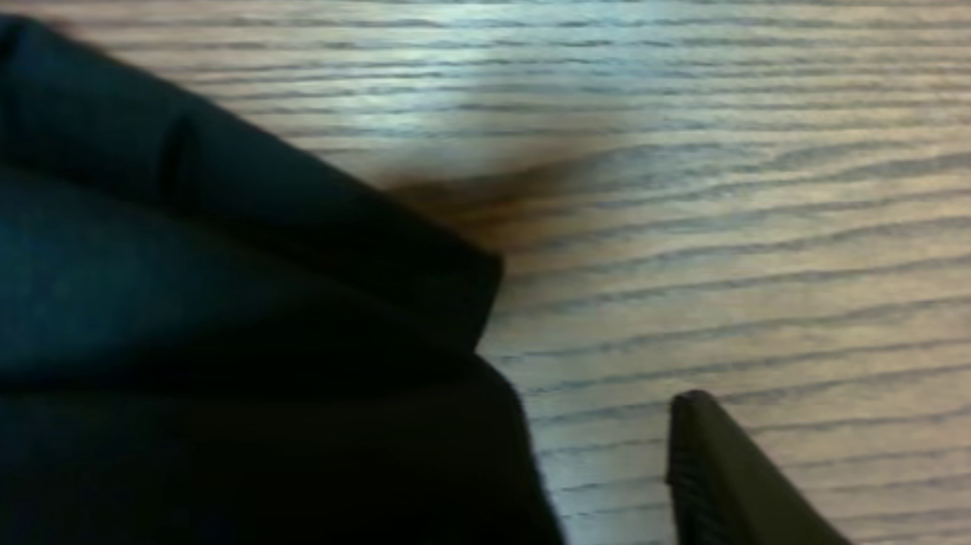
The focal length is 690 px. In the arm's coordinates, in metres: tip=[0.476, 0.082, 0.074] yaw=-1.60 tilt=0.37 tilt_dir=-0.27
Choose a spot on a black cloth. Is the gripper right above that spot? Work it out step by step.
Black cloth: pixel (102, 325)
Going straight down, the gripper lands at: (561, 288)
Gap right in the image ≈ -0.105 m
Gap up in the image ≈ -0.005 m
Image right, in the arm's axes = (cos(yaw), sin(yaw)) = (cos(-1.60), sin(-1.60)) = (-0.029, -1.000)
Image up, in the arm's axes = (-sin(yaw), cos(yaw)) = (1.000, -0.029)
Move = gap right × image right + gap up × image up = -0.105 × (-0.029, -1.000) + (-0.005) × (1.000, -0.029) = (-0.002, 0.105) m
New position = tip + move = (0.476, 0.082) + (-0.002, 0.105) = (0.474, 0.187) m
Length of the move = √((-0.002)² + 0.105²) = 0.105 m
Lined up (within 0.02 m)? 0.105 ≥ 0.02, so no
